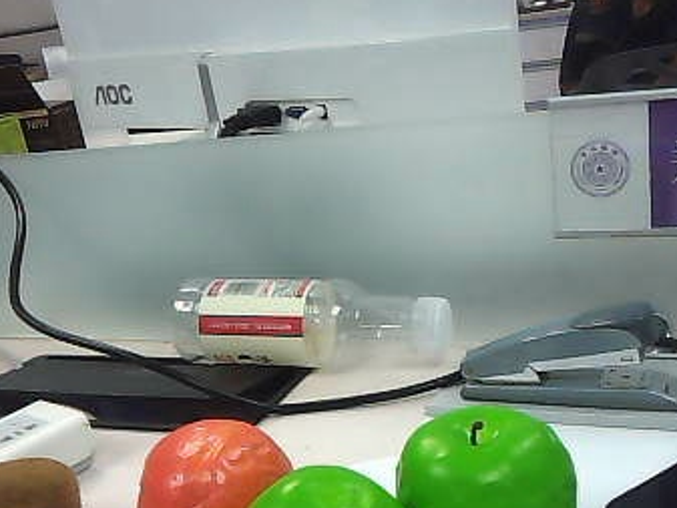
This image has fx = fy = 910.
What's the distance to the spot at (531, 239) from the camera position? 24.0 inches
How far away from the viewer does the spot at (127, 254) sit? 29.8 inches
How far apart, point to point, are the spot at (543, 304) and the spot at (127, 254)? 13.5 inches
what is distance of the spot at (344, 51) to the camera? 30.6 inches
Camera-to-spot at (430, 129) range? 24.3 inches
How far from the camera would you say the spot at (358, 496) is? 13.8 inches
